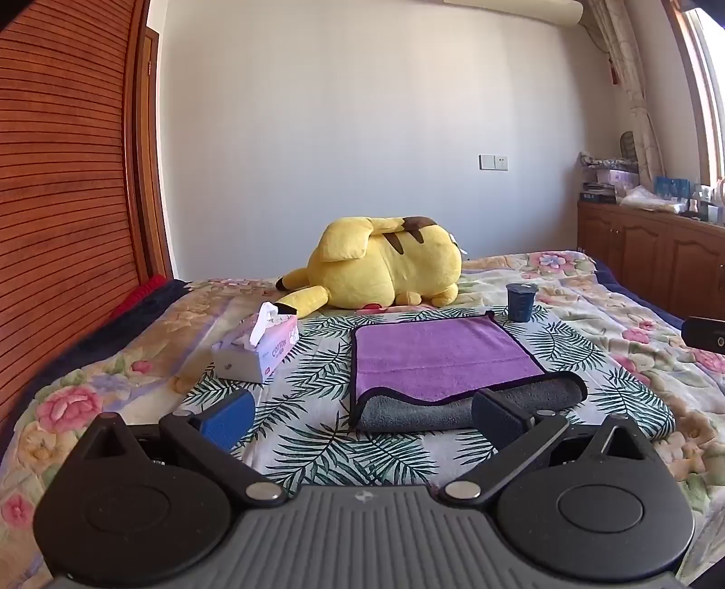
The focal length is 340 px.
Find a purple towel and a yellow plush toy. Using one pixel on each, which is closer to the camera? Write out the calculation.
Purple towel: pixel (434, 360), depth ≈ 50.6 cm
Yellow plush toy: pixel (406, 260), depth ≈ 80.3 cm
Depths: 50.6 < 80.3
Closer: purple towel
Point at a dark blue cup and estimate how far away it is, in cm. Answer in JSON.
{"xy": [522, 295], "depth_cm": 61.2}
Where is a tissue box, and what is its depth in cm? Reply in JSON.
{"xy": [235, 363], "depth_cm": 47.4}
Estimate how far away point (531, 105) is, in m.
1.511
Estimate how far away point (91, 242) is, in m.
0.608
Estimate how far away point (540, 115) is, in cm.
153.0
